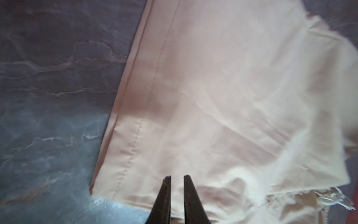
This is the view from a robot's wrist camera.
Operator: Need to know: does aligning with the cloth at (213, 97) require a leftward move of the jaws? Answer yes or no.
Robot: No.
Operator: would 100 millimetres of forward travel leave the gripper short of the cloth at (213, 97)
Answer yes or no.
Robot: No.
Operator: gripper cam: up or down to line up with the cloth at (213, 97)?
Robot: up
